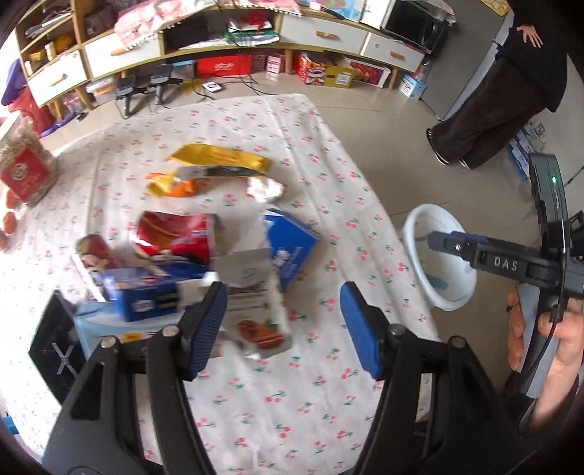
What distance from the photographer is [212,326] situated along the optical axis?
0.090m

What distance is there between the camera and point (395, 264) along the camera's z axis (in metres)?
0.260

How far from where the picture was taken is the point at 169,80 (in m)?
0.740

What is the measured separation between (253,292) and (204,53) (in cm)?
112.7

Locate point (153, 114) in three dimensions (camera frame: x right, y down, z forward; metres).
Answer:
(-0.221, -0.197, 0.303)

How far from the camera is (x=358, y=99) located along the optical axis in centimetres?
101.1

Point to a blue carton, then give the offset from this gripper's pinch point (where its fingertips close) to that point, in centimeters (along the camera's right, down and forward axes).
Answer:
(292, 244), offset (0.9, -2.0, 9.4)

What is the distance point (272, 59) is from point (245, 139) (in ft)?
3.246

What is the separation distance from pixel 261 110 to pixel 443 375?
38.9cm

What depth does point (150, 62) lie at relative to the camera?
66.2cm

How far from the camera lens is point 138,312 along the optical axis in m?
0.119

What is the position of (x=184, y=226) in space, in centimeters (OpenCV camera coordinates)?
(-9.2, -0.3, 19.7)

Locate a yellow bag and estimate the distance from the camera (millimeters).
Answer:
(222, 156), 263 millimeters

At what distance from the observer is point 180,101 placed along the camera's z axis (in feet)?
2.591

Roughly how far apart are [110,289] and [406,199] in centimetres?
86.6

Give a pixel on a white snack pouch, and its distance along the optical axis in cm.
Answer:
(255, 314), 18.1 cm

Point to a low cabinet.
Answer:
(328, 33)

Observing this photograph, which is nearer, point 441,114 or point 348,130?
point 348,130

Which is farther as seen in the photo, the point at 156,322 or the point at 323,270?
the point at 323,270

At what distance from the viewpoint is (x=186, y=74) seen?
0.828 metres

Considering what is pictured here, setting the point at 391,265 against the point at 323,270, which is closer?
the point at 323,270

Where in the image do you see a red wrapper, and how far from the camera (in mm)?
(175, 234), 188 mm

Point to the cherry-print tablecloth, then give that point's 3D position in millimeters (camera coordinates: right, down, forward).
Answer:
(321, 394), at (38, 163, 177)
